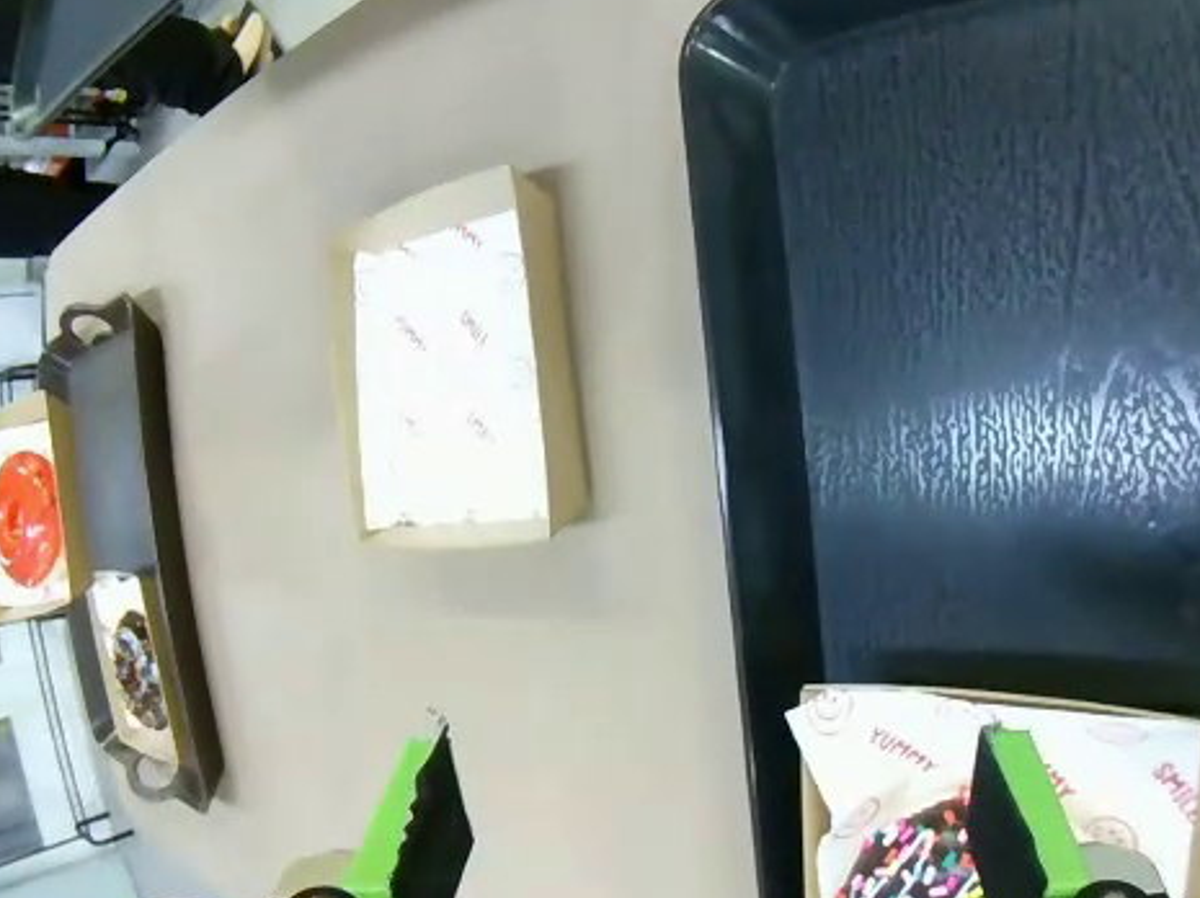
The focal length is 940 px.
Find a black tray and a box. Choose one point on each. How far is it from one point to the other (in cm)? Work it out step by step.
Black tray: at (1110, 274), depth: about 24.1 cm
Box: at (450, 344), depth: about 40.7 cm
Offset in the image plane: about 22.7 cm
Depth offset = 40.7 - 24.1 = 16.6 cm
Distance = sqrt(offset in the image plane^2 + depth offset^2) = sqrt(22.7^2 + 16.6^2) = 28.1 cm
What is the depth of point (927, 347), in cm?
27.6
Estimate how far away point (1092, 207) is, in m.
0.24
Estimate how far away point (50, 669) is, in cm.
318.1
